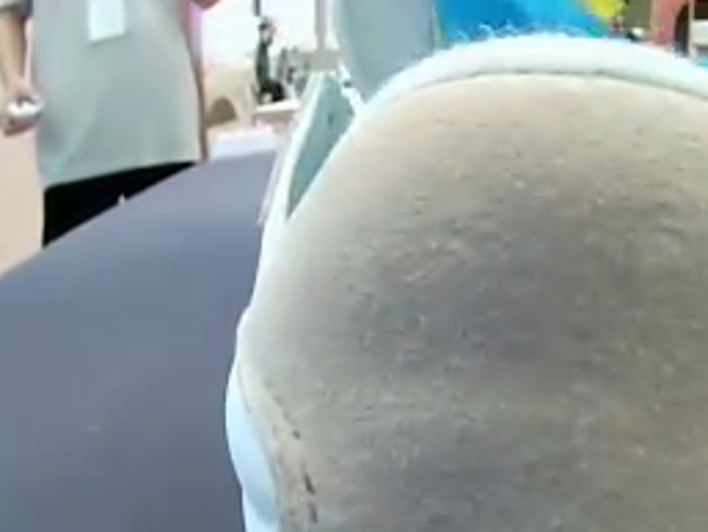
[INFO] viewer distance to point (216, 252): 434 mm
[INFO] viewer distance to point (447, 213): 54 mm
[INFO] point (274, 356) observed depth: 61 mm
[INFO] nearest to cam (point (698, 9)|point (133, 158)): point (133, 158)
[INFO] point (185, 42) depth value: 1167 mm
